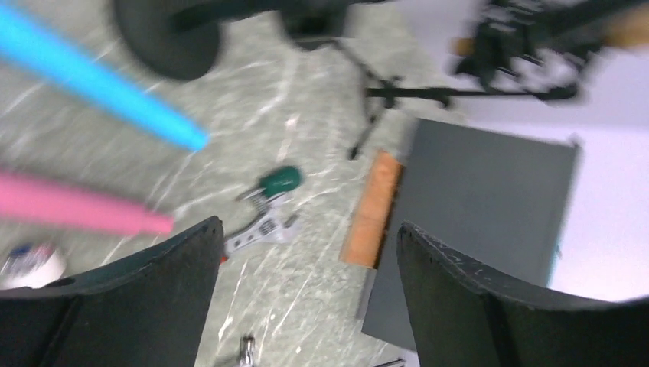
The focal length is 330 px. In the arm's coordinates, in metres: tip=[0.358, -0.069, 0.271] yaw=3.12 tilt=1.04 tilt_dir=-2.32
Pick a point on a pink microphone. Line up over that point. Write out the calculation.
Pink microphone: pixel (37, 200)
Where the gripper would land: (120, 168)
Error right in the picture ≈ -0.069 m
Error up in the picture ≈ -0.015 m
Picture right, in the arm's axes = (cos(yaw), sin(yaw)) = (cos(3.12), sin(3.12)) = (-1.000, 0.022)
Picture up, in the arm's axes = (-sin(yaw), cos(yaw)) = (-0.022, -1.000)
Move = error right × picture right + error up × picture up = -0.069 × (-1.000, 0.022) + (-0.015) × (-0.022, -1.000) = (0.069, 0.013) m
New position = tip + move = (0.358, -0.069) + (0.069, 0.013) = (0.427, -0.056) m
Distance to move = √(0.069² + 0.013²) = 0.070 m
Lined up already (within 0.02 m)? 0.070 ≥ 0.02, so no
